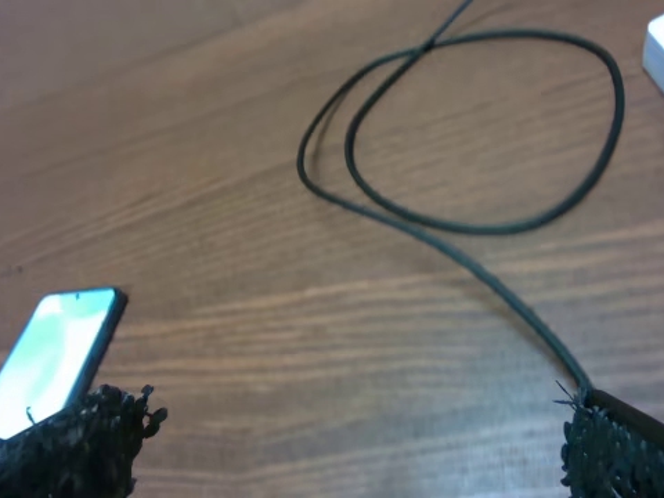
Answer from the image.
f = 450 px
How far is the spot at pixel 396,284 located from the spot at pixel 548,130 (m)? roughly 0.124 m
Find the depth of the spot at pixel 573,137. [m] roughly 0.235 m
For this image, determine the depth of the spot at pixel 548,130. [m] roughly 0.245 m
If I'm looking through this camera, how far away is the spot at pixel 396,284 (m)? roughly 0.228 m
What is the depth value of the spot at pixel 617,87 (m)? roughly 0.241 m
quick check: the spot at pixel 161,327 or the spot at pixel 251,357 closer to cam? the spot at pixel 251,357
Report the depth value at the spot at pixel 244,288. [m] roughly 0.269 m
